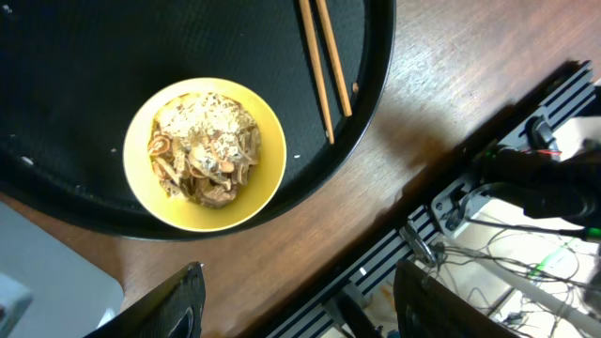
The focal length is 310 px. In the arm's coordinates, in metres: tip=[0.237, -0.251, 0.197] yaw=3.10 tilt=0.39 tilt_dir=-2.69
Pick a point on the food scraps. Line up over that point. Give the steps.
Food scraps: at (204, 141)
Where the gripper would land: (227, 153)
Error right in the image ≈ -0.018 m
Error up in the image ≈ 0.010 m
Image right, in the arm's axes = (cos(yaw), sin(yaw)) = (cos(3.10), sin(3.10)) = (-0.999, 0.042)
Image up, in the arm's axes = (-sin(yaw), cos(yaw)) = (-0.042, -0.999)
Move = error right × image right + error up × image up = -0.018 × (-0.999, 0.042) + 0.010 × (-0.042, -0.999) = (0.018, -0.011) m
New position = tip + move = (0.237, -0.251) + (0.018, -0.011) = (0.255, -0.262) m
Length of the move = √(0.018² + (-0.011)²) = 0.021 m
Lined up before moving (within 0.02 m)? 0.021 ≥ 0.02, so no
